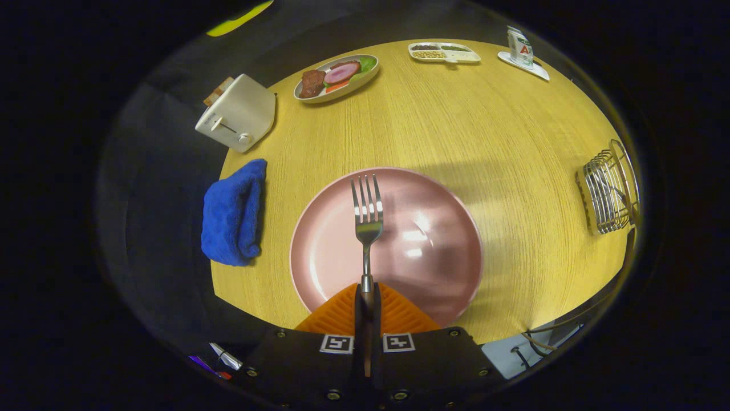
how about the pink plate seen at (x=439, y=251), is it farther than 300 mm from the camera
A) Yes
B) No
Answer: B) No
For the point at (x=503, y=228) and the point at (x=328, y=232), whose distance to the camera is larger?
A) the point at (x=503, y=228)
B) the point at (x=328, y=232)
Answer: B) the point at (x=328, y=232)
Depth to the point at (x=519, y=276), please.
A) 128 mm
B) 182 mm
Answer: A) 128 mm
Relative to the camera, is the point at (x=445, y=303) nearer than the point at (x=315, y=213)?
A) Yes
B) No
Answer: A) Yes
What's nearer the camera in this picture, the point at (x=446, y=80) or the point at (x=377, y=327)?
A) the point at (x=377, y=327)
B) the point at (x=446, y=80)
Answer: A) the point at (x=377, y=327)
